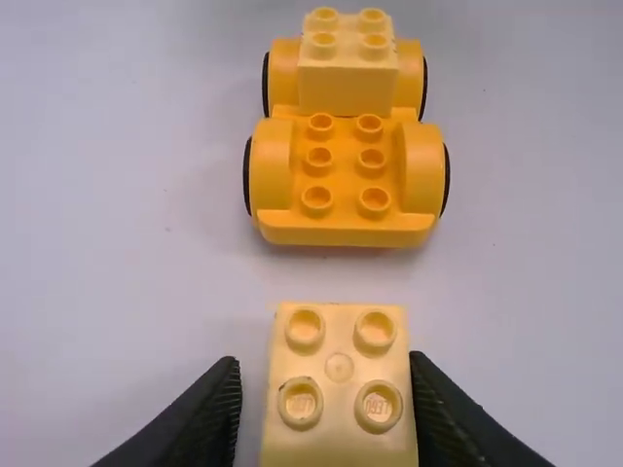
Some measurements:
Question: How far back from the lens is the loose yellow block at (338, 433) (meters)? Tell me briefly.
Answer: Depth: 0.077 metres.

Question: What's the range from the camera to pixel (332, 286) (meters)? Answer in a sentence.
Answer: The camera is 0.118 metres from pixel (332, 286).

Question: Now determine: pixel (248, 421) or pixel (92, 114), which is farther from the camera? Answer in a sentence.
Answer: The farther one is pixel (92, 114).

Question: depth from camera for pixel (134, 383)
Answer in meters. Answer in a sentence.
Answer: That's 0.101 metres.

